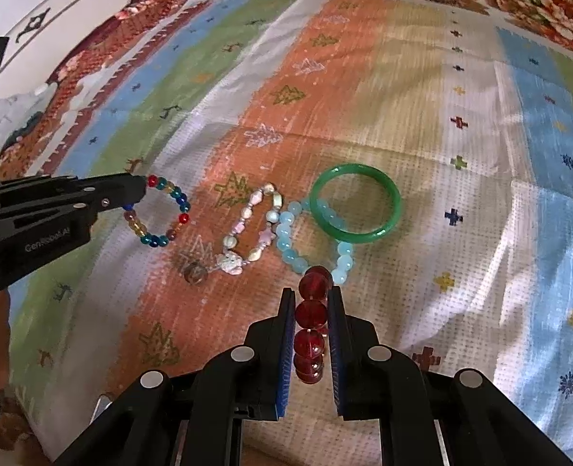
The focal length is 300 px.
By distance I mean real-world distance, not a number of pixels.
distance from point <67, 211> to point <95, 383> is roughly 18.7 cm
distance from point <110, 68> to point <114, 353> is roughly 56.5 cm
distance from point <483, 225> to point <181, 106> is roughly 36.2 cm
Looking through the camera, point <95, 383> is about 19.8 cm away.
Of point <114, 353> and point <110, 68>, the camera is farther from point <110, 68>.
In this image, point <540, 81> is behind point <67, 211> by roughly 15.9 cm.
